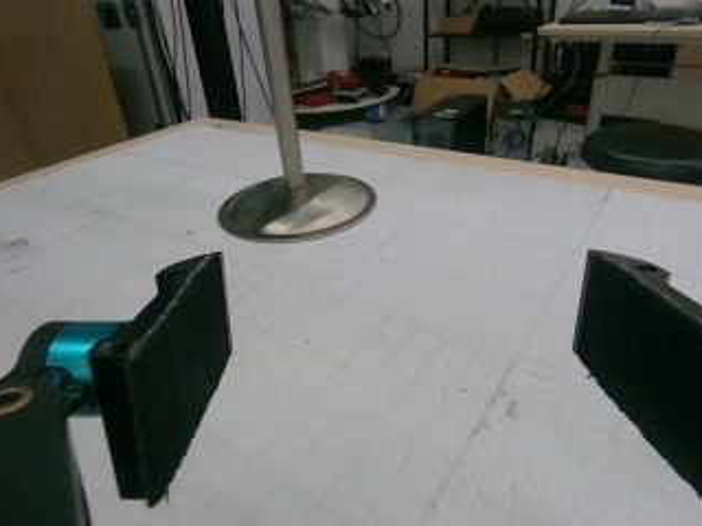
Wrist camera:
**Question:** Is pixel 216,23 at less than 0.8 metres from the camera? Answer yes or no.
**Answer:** No

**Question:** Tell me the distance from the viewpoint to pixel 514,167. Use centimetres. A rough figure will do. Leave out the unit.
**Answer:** 49

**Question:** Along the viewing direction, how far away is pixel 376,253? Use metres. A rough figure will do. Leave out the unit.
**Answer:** 0.36

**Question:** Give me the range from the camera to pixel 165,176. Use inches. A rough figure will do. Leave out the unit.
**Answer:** 22

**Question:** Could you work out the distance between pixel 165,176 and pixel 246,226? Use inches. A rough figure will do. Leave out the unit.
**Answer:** 8

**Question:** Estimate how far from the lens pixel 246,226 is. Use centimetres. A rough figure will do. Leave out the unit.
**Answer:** 41

